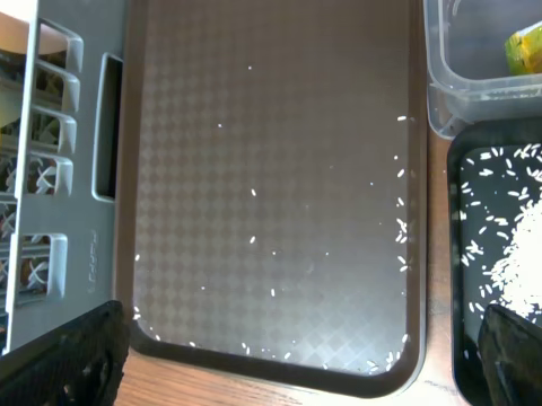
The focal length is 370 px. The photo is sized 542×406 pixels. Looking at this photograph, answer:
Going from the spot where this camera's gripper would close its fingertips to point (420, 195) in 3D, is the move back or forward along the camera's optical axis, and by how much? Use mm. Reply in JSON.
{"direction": "forward", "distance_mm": 175}

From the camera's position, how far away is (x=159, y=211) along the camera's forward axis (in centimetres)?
37.8

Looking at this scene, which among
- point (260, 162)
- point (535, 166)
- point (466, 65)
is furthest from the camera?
point (260, 162)

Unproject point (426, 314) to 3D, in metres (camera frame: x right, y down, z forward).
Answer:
(0.116, 0.083, 0.264)

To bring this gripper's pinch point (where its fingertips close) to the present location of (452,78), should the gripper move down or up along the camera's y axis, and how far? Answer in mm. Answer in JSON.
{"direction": "up", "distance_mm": 97}

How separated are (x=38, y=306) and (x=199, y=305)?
135 mm

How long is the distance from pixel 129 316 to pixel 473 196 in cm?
34.3

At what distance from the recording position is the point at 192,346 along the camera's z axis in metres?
0.354

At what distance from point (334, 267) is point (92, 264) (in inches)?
9.54

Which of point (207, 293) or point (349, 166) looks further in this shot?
point (207, 293)

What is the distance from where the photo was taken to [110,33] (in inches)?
15.12

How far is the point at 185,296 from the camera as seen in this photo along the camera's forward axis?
0.360 m

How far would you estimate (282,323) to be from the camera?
316 millimetres

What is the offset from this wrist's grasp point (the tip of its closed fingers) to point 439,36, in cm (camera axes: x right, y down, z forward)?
(7.9, -11.9, 8.5)

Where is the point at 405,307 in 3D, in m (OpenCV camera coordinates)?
(0.103, 0.080, 0.273)

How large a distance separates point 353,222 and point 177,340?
0.678ft

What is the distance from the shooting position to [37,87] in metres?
0.349

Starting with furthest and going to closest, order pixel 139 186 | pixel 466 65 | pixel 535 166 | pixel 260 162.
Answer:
pixel 139 186 → pixel 260 162 → pixel 466 65 → pixel 535 166

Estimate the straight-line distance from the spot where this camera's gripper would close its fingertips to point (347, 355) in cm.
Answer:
22.2

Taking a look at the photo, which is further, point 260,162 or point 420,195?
point 260,162

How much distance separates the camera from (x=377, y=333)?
0.281 m

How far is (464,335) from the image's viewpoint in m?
0.255

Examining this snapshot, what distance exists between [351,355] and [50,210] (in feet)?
0.949

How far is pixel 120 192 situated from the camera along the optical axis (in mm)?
390

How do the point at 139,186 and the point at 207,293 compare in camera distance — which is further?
the point at 139,186

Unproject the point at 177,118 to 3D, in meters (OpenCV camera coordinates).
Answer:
(-0.092, -0.084, 0.375)

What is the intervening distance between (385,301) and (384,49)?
0.203 meters
